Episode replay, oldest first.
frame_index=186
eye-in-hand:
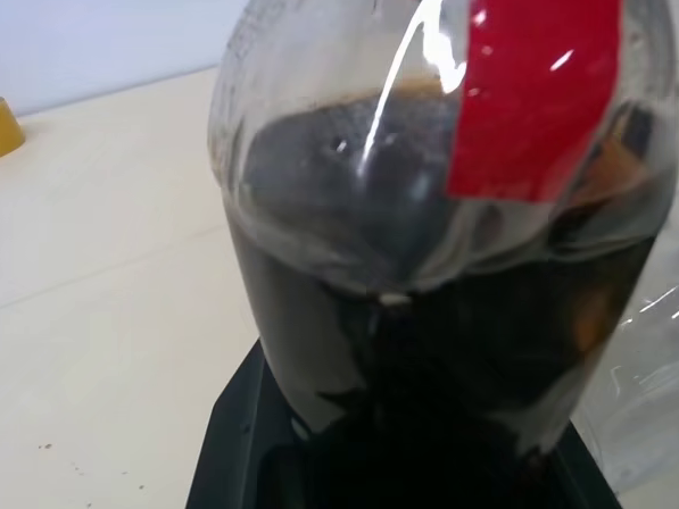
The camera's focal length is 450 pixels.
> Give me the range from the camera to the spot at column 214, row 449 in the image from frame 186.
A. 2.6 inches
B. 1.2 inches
A
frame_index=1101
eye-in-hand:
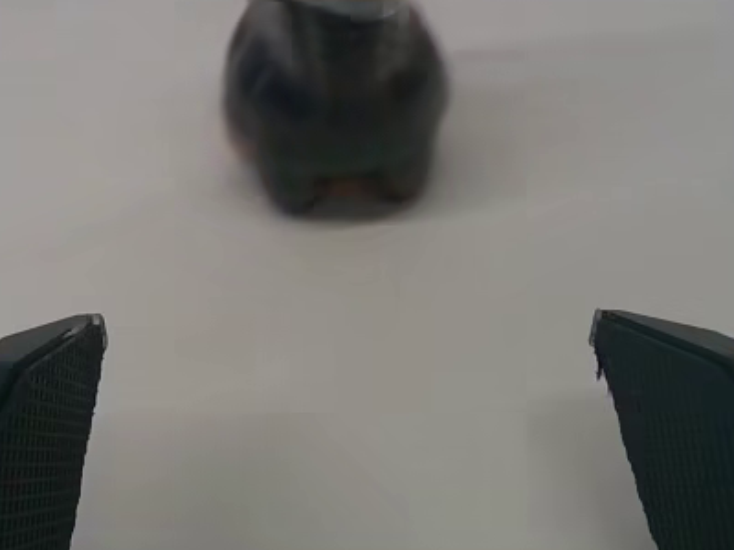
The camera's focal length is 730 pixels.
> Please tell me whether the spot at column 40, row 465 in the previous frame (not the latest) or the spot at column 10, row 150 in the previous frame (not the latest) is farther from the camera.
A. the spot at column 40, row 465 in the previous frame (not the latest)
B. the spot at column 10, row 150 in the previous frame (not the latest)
B
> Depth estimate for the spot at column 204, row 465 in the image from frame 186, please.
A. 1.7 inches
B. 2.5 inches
B
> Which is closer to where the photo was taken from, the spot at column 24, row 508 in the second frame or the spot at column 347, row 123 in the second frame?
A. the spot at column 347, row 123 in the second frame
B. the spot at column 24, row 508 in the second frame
B
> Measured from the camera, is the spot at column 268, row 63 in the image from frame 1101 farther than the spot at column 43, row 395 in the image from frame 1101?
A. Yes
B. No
A
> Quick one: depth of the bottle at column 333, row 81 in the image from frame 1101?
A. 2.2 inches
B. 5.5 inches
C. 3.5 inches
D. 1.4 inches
B
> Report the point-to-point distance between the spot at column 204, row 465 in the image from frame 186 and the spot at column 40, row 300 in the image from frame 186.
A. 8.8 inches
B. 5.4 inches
A
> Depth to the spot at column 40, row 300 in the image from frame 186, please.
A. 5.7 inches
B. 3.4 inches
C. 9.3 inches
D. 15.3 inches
C
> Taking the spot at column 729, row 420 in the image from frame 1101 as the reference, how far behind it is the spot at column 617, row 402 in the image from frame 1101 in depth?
0.9 inches
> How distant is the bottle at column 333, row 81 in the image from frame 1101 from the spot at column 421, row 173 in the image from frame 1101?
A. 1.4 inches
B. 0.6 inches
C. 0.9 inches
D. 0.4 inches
A
